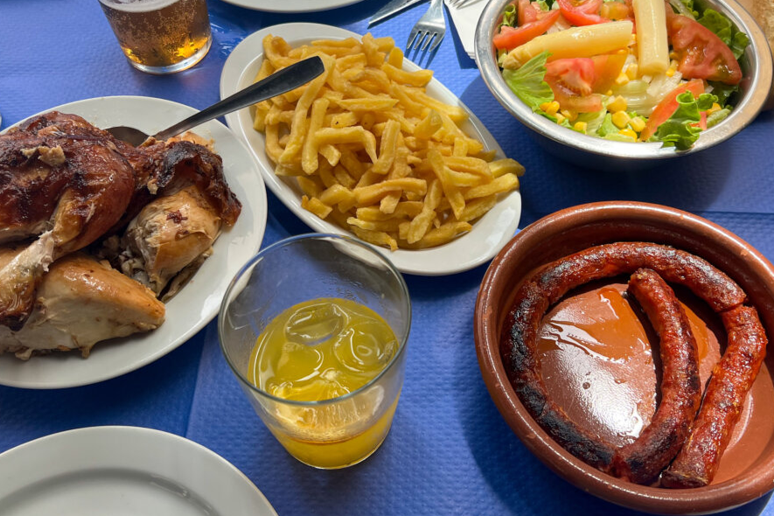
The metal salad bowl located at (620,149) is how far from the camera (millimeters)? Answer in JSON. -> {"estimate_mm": 592}
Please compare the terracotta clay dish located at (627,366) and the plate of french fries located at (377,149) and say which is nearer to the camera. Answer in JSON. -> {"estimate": "terracotta clay dish"}
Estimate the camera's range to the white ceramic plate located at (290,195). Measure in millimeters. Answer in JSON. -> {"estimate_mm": 597}
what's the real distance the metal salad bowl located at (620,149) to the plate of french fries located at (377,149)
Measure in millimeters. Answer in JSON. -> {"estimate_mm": 157}
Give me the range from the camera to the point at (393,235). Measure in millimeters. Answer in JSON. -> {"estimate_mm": 590}
